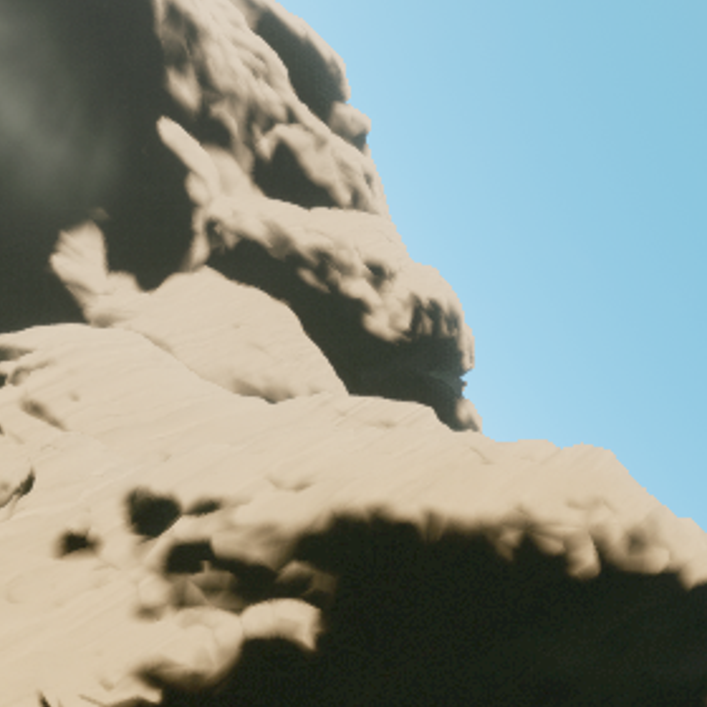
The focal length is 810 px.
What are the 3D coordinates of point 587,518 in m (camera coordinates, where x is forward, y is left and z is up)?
(23.08, -6.98, -4.94)

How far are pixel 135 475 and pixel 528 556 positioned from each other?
13833 millimetres

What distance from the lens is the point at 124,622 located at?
2355 cm

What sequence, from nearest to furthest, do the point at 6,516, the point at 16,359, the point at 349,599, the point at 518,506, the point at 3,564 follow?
1. the point at 349,599
2. the point at 518,506
3. the point at 3,564
4. the point at 6,516
5. the point at 16,359

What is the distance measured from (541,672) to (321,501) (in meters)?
8.40

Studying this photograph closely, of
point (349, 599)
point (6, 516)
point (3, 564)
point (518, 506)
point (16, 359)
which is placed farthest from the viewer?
point (16, 359)

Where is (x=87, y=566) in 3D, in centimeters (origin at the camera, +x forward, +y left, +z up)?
(2596, 818, -678)

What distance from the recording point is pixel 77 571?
25966 millimetres

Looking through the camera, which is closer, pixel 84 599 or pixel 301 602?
pixel 301 602

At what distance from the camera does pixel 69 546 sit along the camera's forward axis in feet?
89.1

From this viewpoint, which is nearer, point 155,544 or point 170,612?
point 170,612

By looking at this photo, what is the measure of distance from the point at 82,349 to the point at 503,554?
89.5ft

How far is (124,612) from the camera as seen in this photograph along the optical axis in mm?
24025

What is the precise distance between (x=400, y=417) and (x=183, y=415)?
44.1ft

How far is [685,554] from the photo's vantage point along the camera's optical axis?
75.4ft

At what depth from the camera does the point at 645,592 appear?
22.9m

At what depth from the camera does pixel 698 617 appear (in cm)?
2292

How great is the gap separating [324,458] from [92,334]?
24.3 meters

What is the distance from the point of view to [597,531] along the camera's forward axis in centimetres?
2288

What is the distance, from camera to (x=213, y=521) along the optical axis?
81.2 ft

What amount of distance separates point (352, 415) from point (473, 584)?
2724cm

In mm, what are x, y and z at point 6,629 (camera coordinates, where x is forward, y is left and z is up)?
(22537, 9238, -7557)

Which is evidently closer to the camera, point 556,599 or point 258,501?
point 556,599
